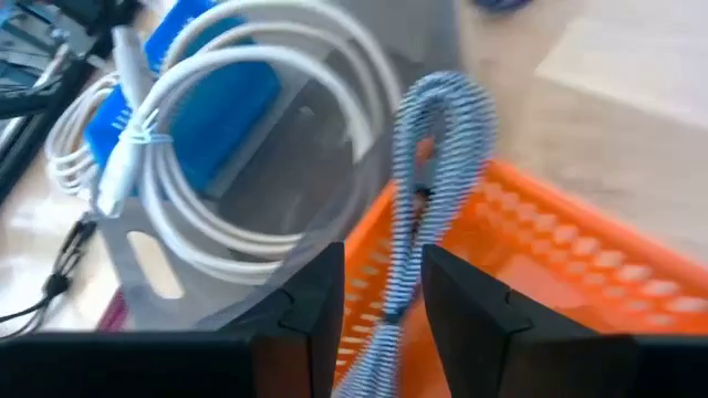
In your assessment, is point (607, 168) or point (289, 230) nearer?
point (607, 168)

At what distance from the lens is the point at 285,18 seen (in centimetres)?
19.5

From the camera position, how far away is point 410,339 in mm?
170

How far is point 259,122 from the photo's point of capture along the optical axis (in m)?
0.279

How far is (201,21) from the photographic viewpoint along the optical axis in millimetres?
194

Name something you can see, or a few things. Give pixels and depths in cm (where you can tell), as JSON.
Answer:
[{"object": "orange plastic basket", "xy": [531, 249], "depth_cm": 15.0}, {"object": "grey braided USB cable", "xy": [415, 239]}]

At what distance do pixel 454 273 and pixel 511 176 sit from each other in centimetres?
5.2

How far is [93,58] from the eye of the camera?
0.479 m

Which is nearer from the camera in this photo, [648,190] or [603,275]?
[603,275]

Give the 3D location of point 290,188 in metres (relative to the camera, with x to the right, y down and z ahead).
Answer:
(-0.042, -0.006, 0.245)

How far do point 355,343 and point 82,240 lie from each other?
1.124 feet

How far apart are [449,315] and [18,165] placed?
25.59 inches

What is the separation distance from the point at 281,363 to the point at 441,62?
21.2 centimetres

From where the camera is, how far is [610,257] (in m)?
0.113

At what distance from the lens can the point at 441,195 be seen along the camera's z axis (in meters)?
0.120

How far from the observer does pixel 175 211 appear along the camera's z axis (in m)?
0.209

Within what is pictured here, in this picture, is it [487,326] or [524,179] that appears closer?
[487,326]

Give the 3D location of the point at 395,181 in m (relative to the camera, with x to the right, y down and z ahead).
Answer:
(0.015, -0.005, 0.129)
